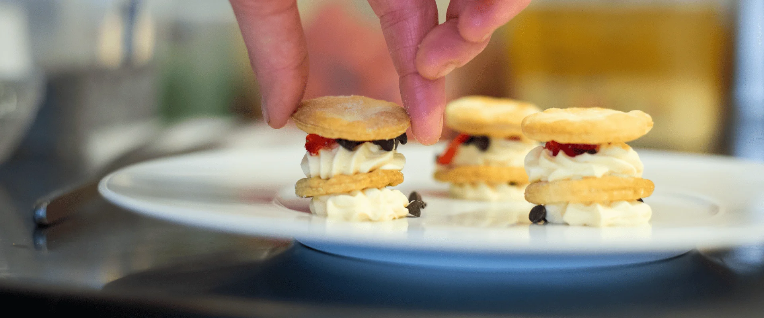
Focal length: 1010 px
The golden baked biscuit at (589, 190) is at a depth of 15 inches.
The whipped cream swirl at (583, 163) has a depth from the camera of 15 inches.
The depth of the mini layered dessert at (354, 159) is 16 inches.
Relative to the camera, the sliced strawberry at (571, 148) sits at a depth of 16 inches.
